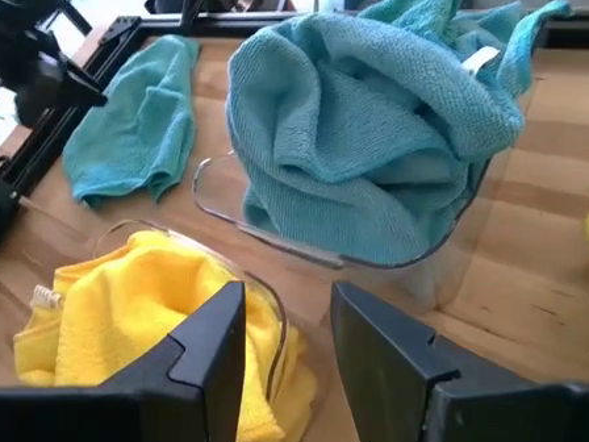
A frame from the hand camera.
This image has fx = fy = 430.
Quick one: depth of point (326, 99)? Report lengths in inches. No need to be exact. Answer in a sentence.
The z-distance from the camera to point (326, 99) is 11 in.
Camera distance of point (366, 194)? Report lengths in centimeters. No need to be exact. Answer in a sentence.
The depth of point (366, 194) is 25 cm.
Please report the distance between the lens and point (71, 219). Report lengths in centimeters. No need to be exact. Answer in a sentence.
Along the camera's viewing axis, point (71, 219) is 50 cm out.
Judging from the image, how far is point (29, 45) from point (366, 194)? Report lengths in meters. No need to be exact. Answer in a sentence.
The Euclidean distance from point (29, 45) to point (366, 194) measures 0.36 m.
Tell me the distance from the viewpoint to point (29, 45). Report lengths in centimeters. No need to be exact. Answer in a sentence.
The depth of point (29, 45) is 38 cm.
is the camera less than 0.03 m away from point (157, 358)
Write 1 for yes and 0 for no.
0
